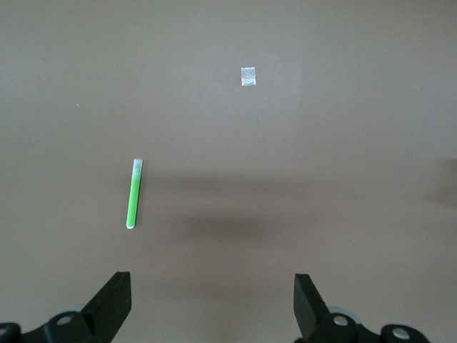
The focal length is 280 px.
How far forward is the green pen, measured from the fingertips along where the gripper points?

That'd be 0.348 meters.

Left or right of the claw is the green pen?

Confirmed: left.

